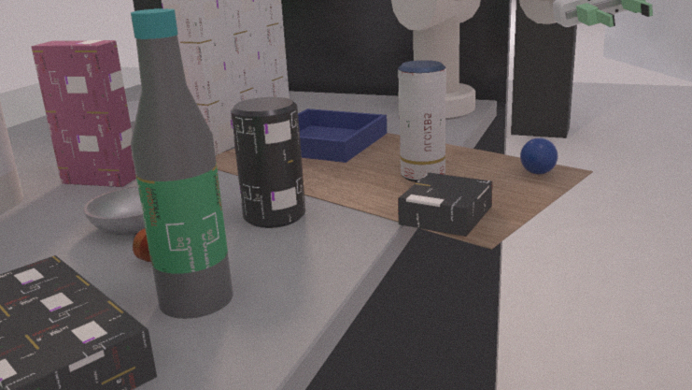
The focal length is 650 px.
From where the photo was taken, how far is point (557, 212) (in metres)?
2.695

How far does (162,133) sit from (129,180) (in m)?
0.375

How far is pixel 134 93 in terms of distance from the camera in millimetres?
1291

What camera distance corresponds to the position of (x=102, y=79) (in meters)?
0.747

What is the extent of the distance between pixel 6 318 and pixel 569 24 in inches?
29.28

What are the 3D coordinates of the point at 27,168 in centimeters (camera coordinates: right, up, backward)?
(-43.0, 3.5, -88.3)

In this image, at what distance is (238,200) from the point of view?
737 millimetres

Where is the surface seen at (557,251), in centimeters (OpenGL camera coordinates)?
(77.9, -20.6, -238.1)

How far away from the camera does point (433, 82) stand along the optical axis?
709mm

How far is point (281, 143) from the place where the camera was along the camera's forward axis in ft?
2.068

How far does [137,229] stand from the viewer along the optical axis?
0.650 meters

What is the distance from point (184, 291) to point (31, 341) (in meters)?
0.114

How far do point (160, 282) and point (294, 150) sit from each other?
200 mm

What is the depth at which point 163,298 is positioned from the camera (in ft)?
1.685

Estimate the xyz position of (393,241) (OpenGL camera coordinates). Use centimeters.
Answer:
(4.6, -4.5, -62.9)

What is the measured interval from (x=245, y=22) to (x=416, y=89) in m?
0.319

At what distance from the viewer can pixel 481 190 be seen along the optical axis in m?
0.645

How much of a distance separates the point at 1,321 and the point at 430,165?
460 mm
